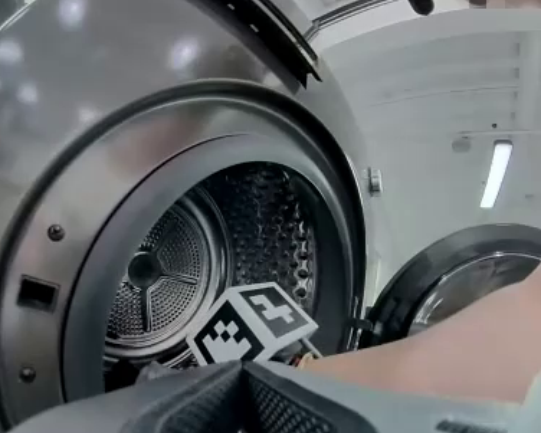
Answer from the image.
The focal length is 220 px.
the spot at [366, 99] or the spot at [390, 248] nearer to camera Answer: spot at [366, 99]
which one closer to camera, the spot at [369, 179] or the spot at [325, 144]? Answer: spot at [325, 144]
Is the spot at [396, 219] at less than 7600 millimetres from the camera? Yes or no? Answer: Yes.
